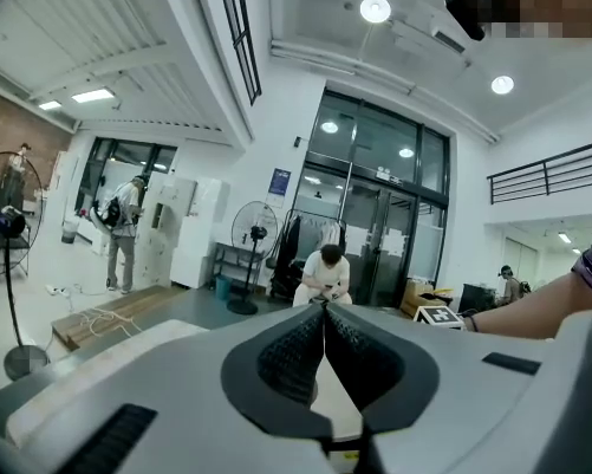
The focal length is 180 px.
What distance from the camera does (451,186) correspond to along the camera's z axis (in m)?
3.534

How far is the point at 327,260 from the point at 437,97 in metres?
4.960

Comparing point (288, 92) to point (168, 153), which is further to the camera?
point (168, 153)

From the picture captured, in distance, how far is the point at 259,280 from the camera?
3.327 metres

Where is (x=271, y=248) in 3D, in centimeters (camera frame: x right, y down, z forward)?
(-45.2, 21.6, 326.9)

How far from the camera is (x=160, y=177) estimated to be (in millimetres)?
2752

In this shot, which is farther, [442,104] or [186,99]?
[442,104]

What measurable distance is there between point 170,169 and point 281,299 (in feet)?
10.581

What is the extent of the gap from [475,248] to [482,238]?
1.477 ft

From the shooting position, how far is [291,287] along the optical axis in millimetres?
3145

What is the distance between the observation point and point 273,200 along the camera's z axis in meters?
3.256

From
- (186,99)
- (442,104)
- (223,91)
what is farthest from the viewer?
(442,104)

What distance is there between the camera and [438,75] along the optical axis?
2.518 metres

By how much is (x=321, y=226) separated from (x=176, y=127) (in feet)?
12.394

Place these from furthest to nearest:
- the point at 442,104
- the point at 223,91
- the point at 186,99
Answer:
1. the point at 442,104
2. the point at 186,99
3. the point at 223,91

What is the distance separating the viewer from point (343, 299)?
2094mm

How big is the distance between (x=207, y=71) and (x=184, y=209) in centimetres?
208.6

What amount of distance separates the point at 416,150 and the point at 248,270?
4.905 m

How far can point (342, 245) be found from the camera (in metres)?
3.122

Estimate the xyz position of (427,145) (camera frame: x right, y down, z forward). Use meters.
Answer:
(3.611, -2.519, 3.768)

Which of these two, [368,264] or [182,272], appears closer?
[182,272]

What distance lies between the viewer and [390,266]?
3.734m

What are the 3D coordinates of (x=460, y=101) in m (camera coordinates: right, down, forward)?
(4.473, -3.760, 2.852)
